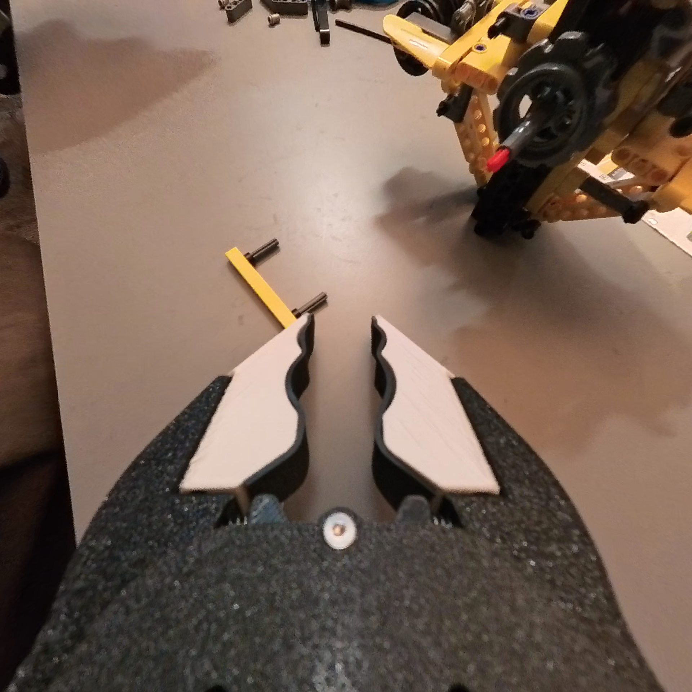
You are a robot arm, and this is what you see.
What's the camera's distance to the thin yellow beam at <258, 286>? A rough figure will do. About 17 centimetres from the camera.
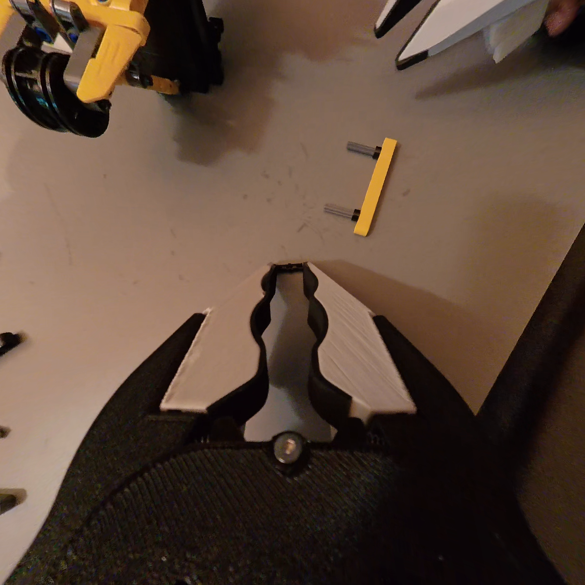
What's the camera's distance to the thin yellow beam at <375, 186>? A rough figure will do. About 16 centimetres from the camera.
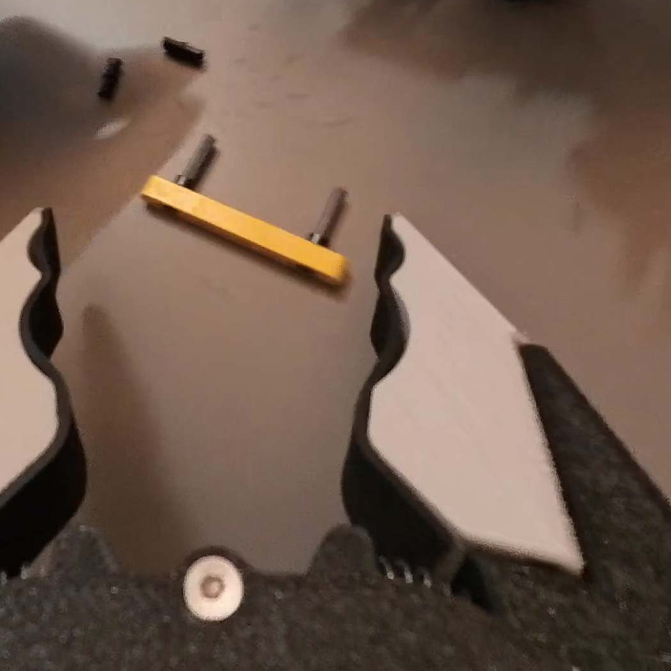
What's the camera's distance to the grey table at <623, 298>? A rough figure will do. About 18 centimetres from the camera.
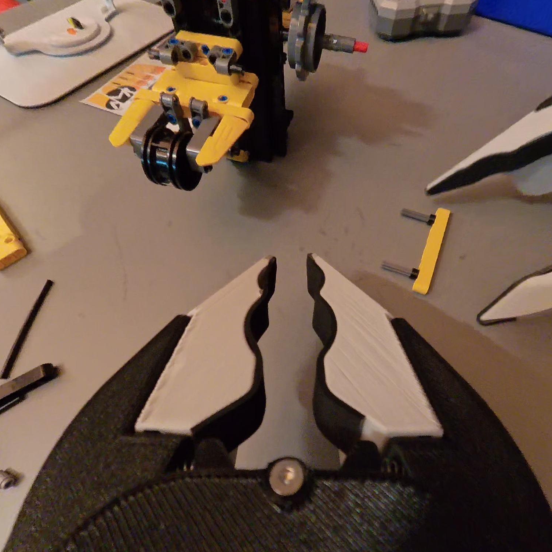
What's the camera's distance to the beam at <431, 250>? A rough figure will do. About 19 centimetres from the camera.
